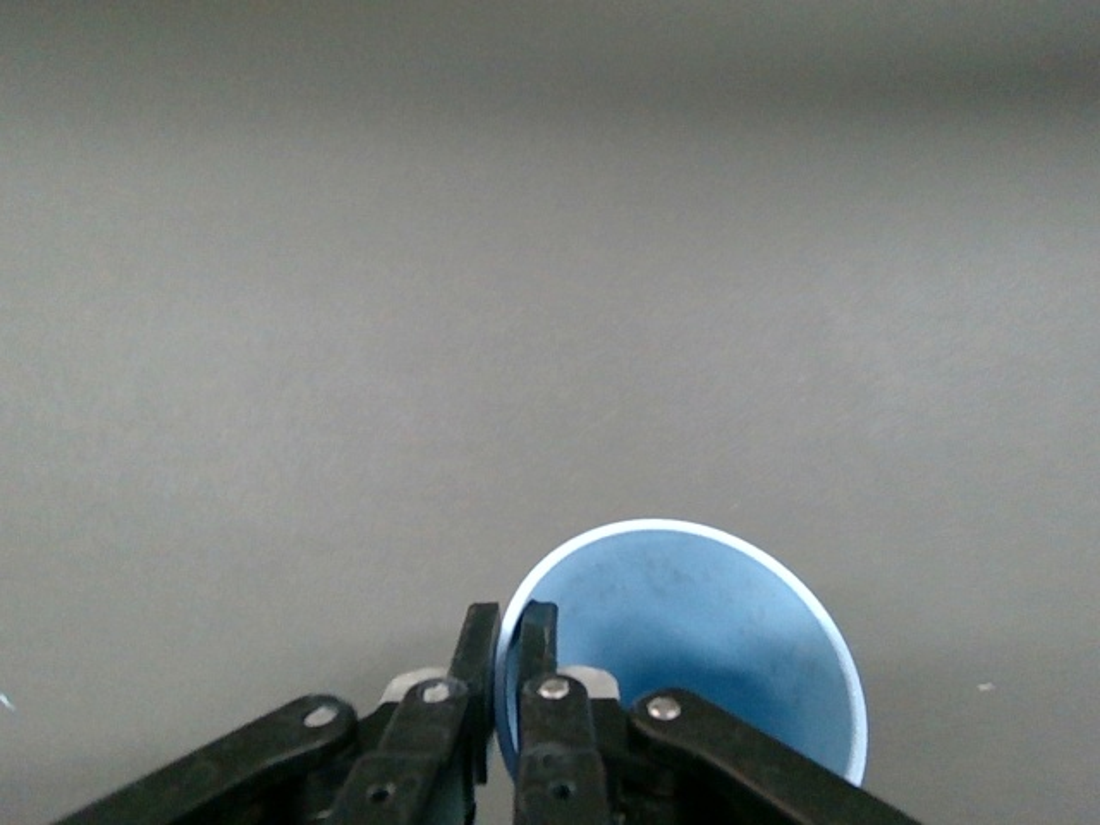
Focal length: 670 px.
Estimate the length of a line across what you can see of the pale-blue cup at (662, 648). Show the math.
Physical size ≈ 7.9 cm
Edge pixels: (498, 643), (852, 655)
Size in the image = √((852 - 498)² + (655 - 643)²) = 354 px
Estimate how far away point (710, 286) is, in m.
0.338
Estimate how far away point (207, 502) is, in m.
0.307
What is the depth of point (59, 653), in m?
0.292
